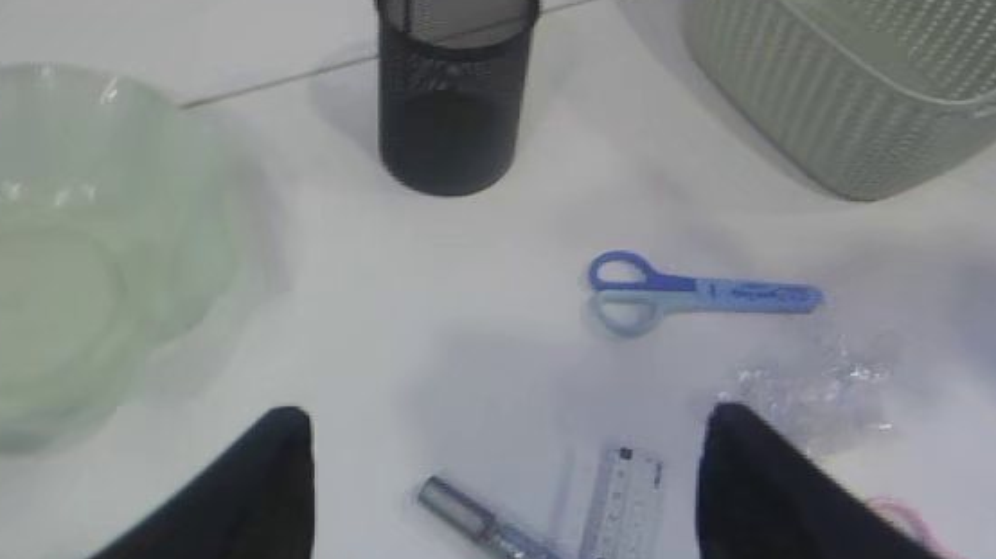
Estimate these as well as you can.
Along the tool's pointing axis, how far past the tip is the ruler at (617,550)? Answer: 193 mm from the fingertips.
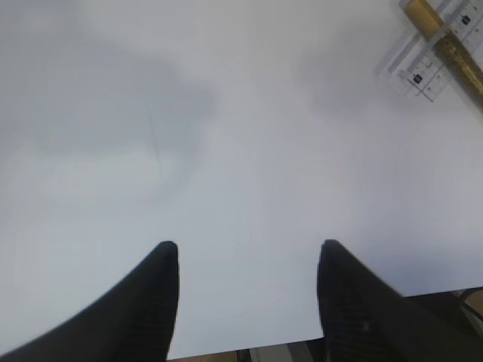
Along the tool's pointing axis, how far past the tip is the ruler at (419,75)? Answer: 166 mm from the fingertips.
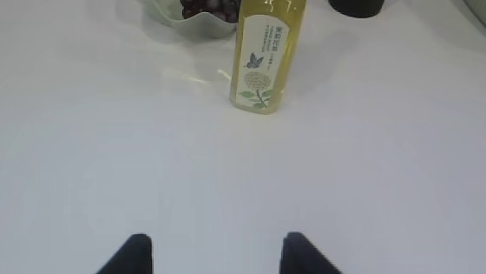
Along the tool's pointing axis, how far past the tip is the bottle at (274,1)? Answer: 269 mm from the fingertips.
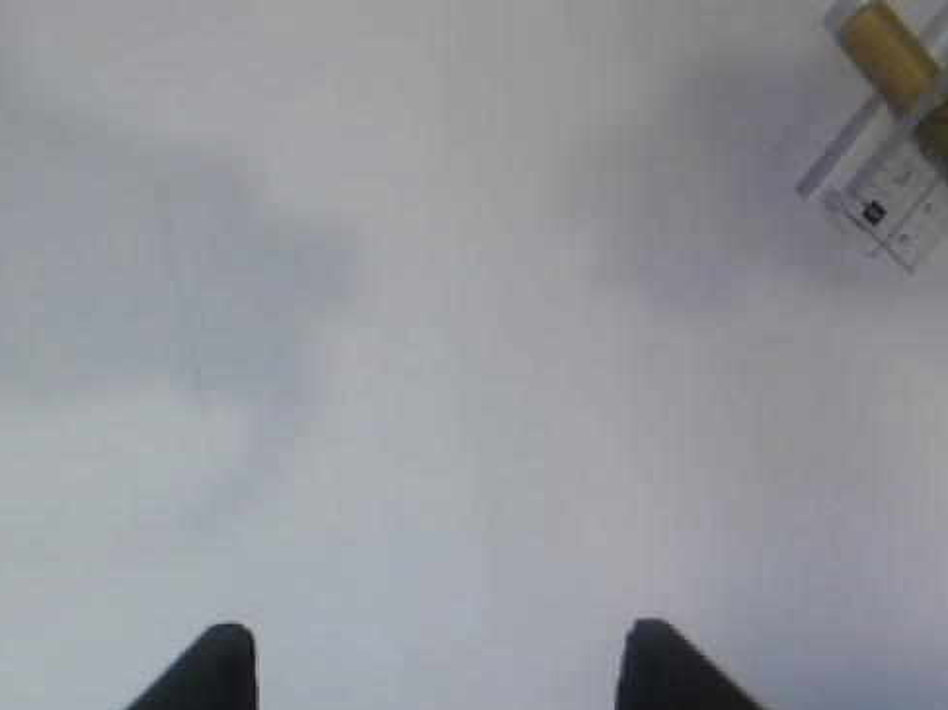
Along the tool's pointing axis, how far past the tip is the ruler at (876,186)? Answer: 168 mm from the fingertips.
